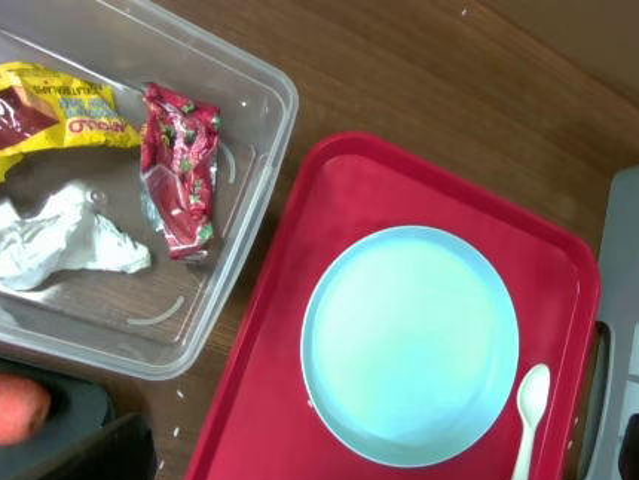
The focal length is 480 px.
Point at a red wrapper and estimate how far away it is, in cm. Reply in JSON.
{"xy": [180, 128], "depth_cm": 32.9}
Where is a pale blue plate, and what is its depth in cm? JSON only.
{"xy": [409, 329], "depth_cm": 39.4}
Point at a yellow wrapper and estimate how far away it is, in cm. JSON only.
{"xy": [6, 112], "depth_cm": 26.7}
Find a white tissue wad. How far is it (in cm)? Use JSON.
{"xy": [69, 238], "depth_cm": 30.0}
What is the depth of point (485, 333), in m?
0.42
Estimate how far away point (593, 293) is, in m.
0.46
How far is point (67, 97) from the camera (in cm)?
29.3
